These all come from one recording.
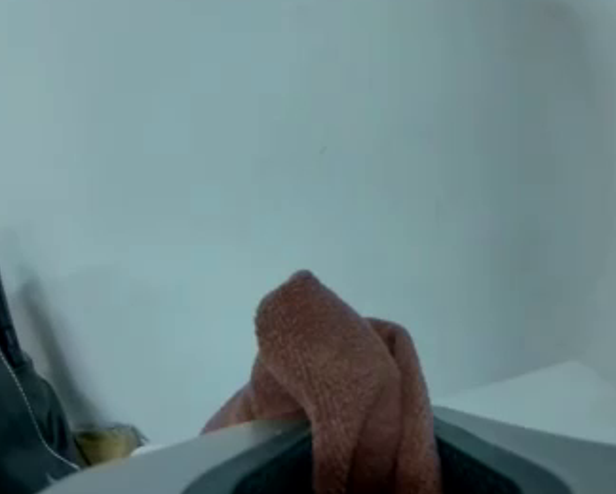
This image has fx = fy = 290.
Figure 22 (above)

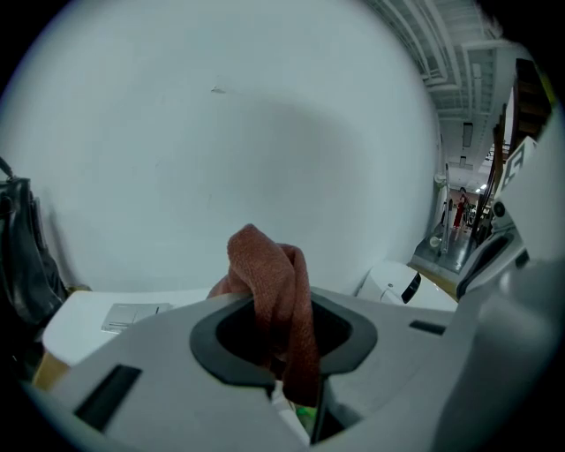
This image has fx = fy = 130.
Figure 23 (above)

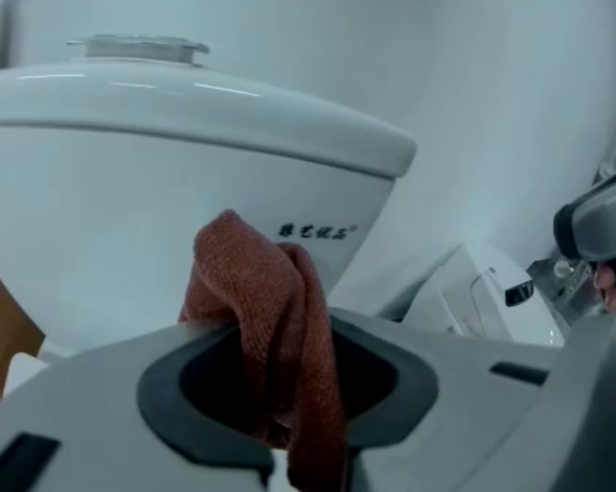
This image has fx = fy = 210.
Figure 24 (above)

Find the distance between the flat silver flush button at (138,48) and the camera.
0.064 metres
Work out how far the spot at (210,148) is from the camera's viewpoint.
0.077 metres
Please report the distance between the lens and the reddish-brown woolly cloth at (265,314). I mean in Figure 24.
0.081 metres
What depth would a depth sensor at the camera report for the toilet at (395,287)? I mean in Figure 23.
0.428 metres
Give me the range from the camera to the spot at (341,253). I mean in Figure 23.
0.433 metres
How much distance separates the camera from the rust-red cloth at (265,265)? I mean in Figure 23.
0.084 metres
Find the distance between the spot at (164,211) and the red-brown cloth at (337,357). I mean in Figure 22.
0.224 metres
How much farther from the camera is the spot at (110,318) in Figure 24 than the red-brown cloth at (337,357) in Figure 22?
0.064 metres
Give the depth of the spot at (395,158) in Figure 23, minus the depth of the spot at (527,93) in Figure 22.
0.246 metres
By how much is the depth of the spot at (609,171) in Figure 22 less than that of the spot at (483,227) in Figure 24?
0.365 metres
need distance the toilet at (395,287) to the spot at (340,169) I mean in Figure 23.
0.528 metres
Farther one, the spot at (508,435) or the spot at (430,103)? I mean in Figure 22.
The spot at (430,103)
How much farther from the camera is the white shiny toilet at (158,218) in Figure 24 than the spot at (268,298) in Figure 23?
0.020 metres
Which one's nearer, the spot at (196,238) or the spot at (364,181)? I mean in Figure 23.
The spot at (196,238)
